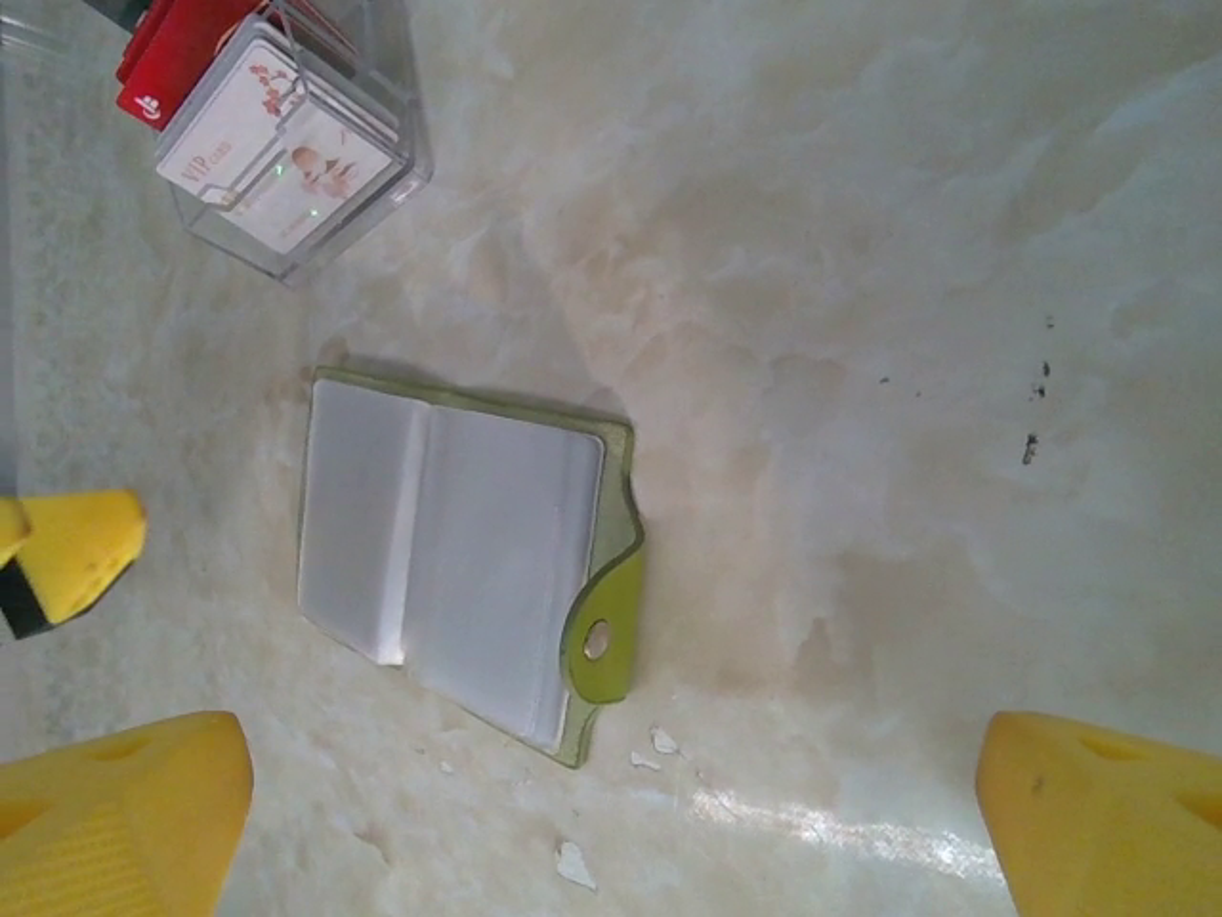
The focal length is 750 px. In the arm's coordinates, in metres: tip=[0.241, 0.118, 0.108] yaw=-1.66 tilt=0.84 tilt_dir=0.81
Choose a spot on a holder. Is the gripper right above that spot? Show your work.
Holder: at (287, 134)
Where the gripper would land: (898, 634)
Offset right in the image ≈ -0.197 m
Offset up in the image ≈ 0.160 m
Image right, in the arm's axes = (cos(yaw), sin(yaw)) = (cos(-1.66), sin(-1.66)) = (-0.089, -0.996)
Image up, in the arm's axes = (-sin(yaw), cos(yaw)) = (0.996, -0.089)
Move = offset right · image right + offset up · image up = -0.197 · (-0.089, -0.996) + 0.160 · (0.996, -0.089) = (0.177, 0.182) m
New position = tip + move = (0.241, 0.118) + (0.177, 0.182) = (0.418, 0.300) m
Length of the move = √(0.177² + 0.182²) = 0.254 m
Lined up (within 0.02 m)? 0.254 ≥ 0.02, so no
